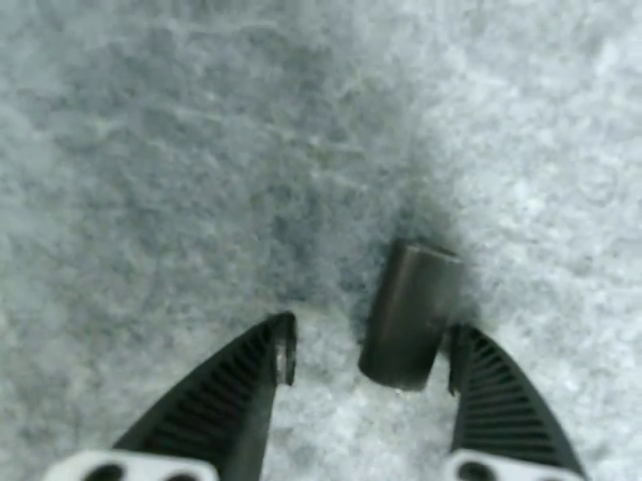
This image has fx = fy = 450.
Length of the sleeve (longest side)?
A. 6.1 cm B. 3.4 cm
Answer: B
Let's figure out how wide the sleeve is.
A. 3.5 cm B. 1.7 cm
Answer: B
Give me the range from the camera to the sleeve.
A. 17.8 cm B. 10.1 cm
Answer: B
